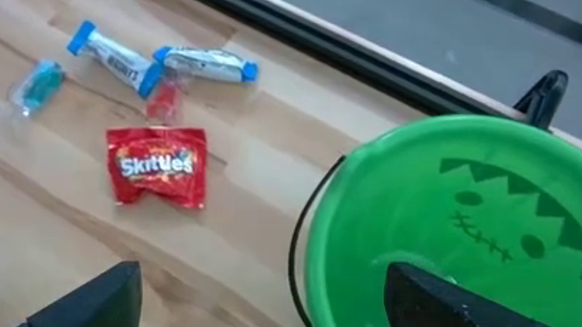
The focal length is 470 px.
For the green bucket at <478, 270>, what's the left/right correction for the gripper, in mm? Digits only. Count right as positive.
Answer: +161
At what distance from the camera does the green bucket at <478, 270> appear, in mm? Digits only.
Answer: 323
